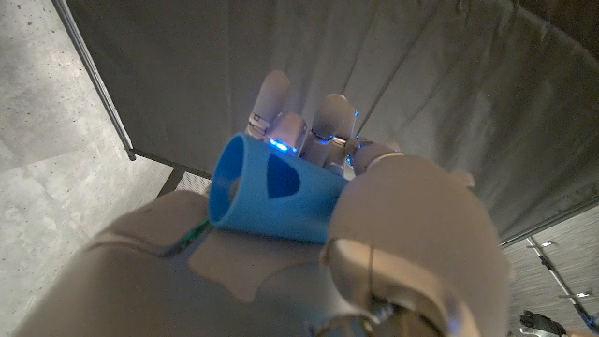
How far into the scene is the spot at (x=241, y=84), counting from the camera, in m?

0.546

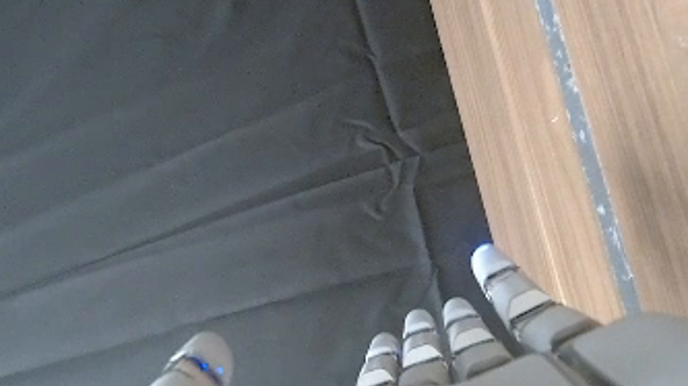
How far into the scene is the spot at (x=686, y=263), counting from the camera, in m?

0.176

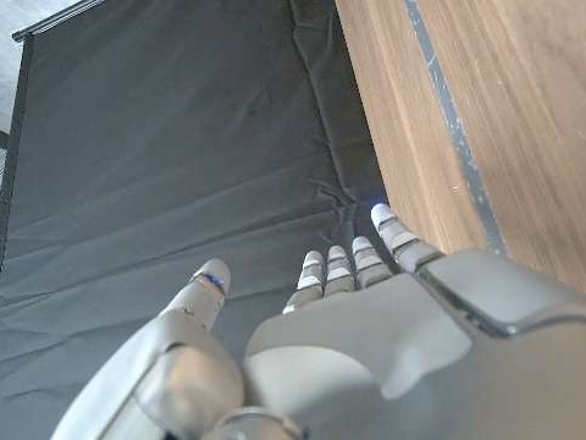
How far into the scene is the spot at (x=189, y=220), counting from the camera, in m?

0.527

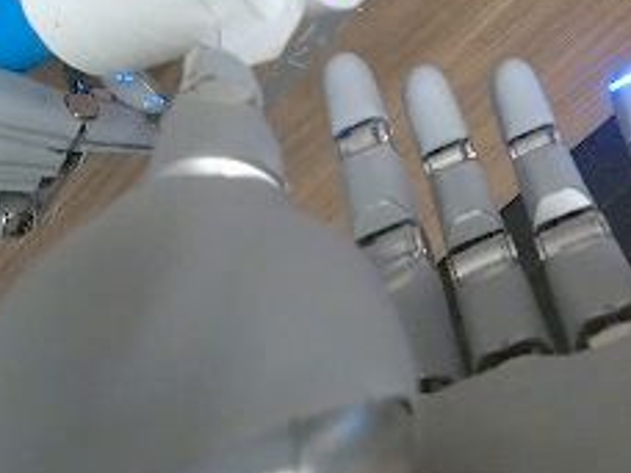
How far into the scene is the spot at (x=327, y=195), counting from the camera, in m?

0.562

